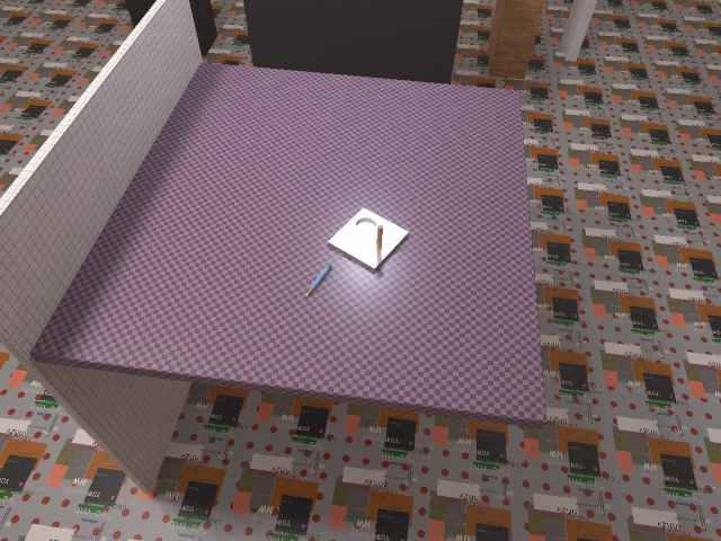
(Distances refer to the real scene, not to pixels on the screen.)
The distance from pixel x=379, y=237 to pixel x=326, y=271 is 12.4 centimeters.
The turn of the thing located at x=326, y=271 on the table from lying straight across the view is 61 degrees.
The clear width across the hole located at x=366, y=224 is 4.4 centimeters.
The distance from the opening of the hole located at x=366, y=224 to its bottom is 0.9 centimeters.
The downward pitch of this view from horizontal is 51 degrees.
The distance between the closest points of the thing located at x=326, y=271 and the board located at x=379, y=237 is 4.3 centimeters.
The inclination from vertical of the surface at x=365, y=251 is 90 degrees.
